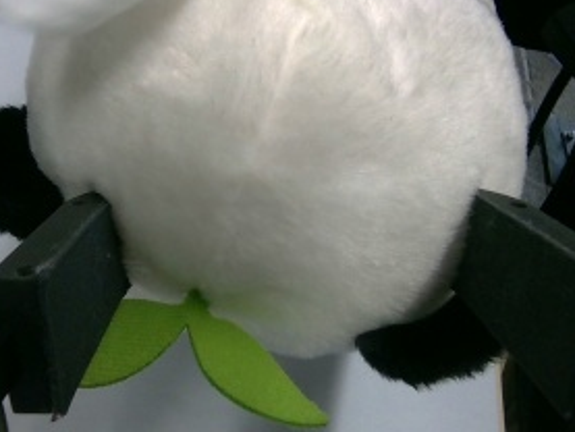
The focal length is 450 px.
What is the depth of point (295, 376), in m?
0.17
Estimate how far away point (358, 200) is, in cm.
7.9
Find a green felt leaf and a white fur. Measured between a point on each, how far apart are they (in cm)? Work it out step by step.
Green felt leaf: pixel (243, 372), depth ≈ 8.2 cm
White fur: pixel (283, 113), depth ≈ 7.4 cm
Offset in the image plane ≈ 4.6 cm
Depth offset = 8.2 - 7.4 = 0.8 cm
Distance = sqrt(offset in the image plane^2 + depth offset^2) = sqrt(4.6^2 + 0.8^2) = 4.7 cm
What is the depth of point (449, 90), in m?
0.08
